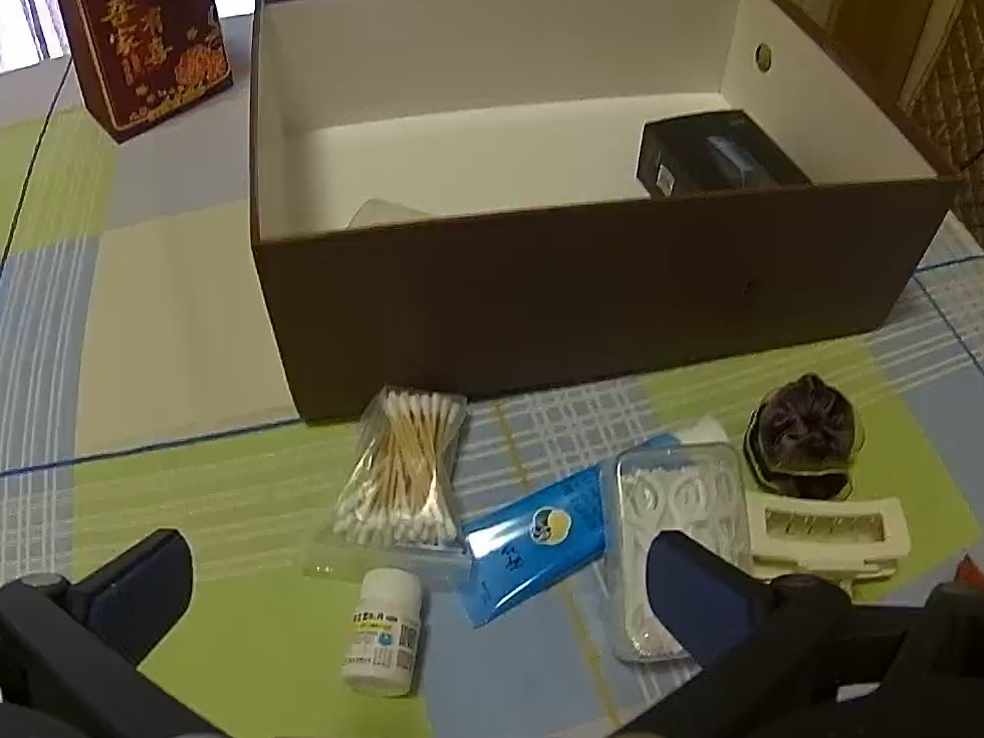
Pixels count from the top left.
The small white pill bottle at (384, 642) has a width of 1.0 in.
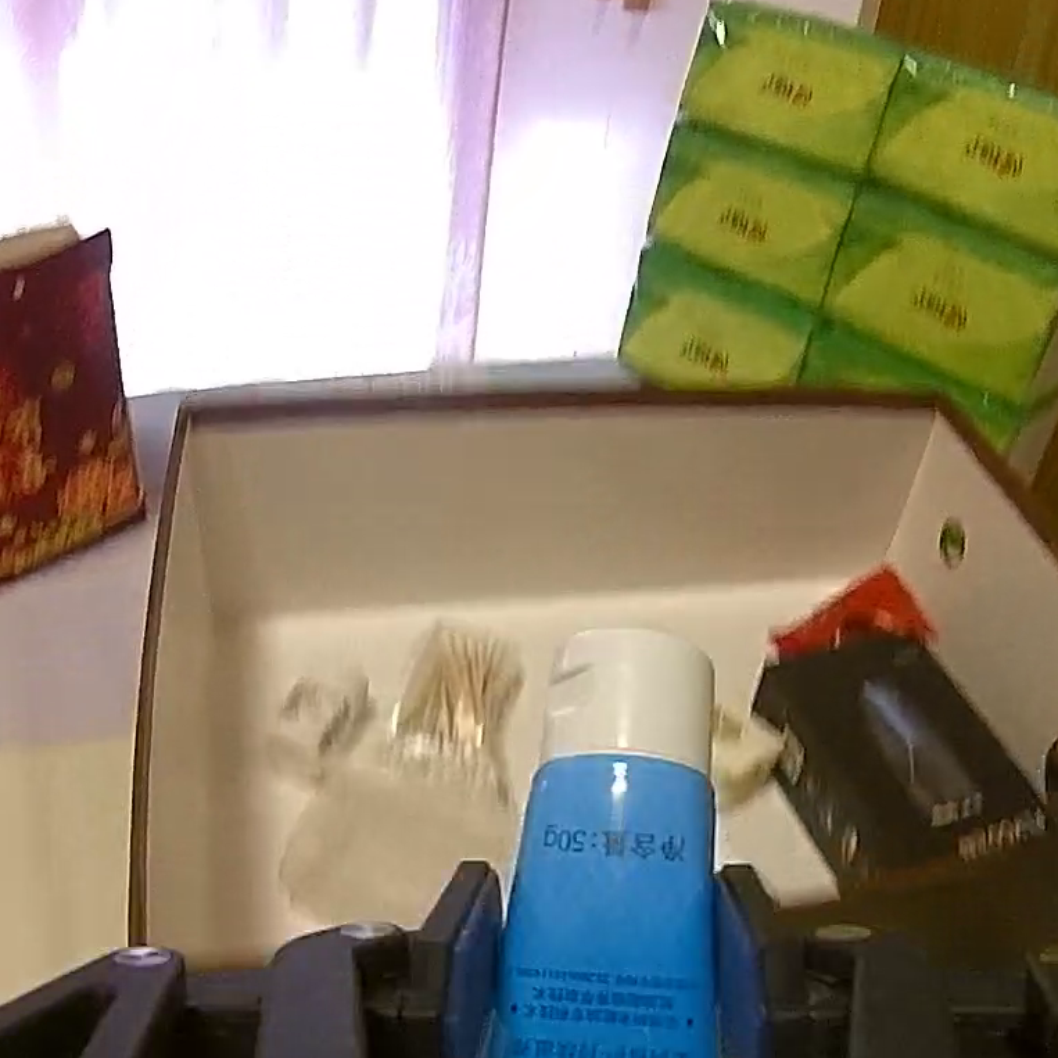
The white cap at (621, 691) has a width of 1.0 in.
